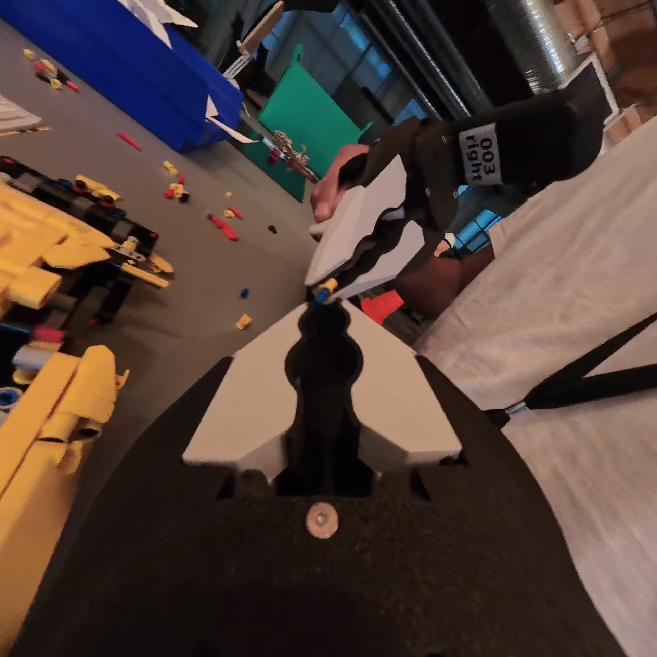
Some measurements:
Between the spot at (142, 573) and the spot at (628, 430), the lens is nearest to the spot at (142, 573).
Between the spot at (266, 206) and the spot at (533, 371), the one lying at greater depth is the spot at (266, 206).
The estimated depth of the spot at (557, 435) from the camera is 19cm.
The spot at (165, 65) appears at a camera distance of 34cm.
The spot at (502, 96) appears at a camera distance of 400cm.
